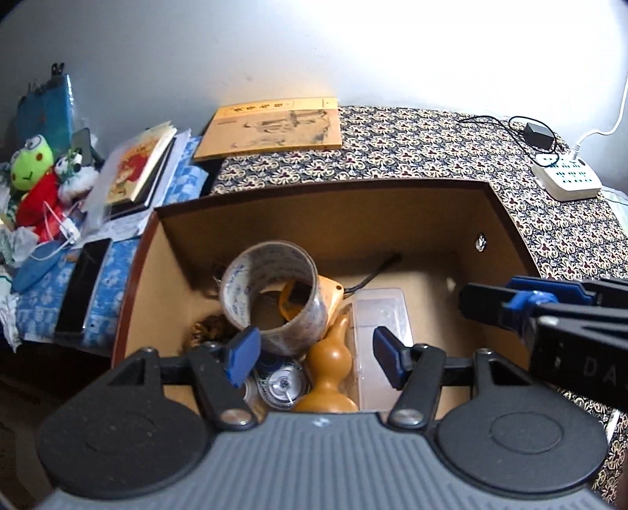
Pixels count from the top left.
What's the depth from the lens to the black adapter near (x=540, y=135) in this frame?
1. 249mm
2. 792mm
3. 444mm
3. 444mm
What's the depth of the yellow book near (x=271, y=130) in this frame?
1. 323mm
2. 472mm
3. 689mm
2. 472mm
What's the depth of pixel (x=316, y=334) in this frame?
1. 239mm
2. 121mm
1. 239mm
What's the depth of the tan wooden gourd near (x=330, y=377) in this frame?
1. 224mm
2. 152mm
1. 224mm
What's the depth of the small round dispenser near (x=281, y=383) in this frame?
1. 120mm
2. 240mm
2. 240mm
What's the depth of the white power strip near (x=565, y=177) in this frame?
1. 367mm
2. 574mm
1. 367mm
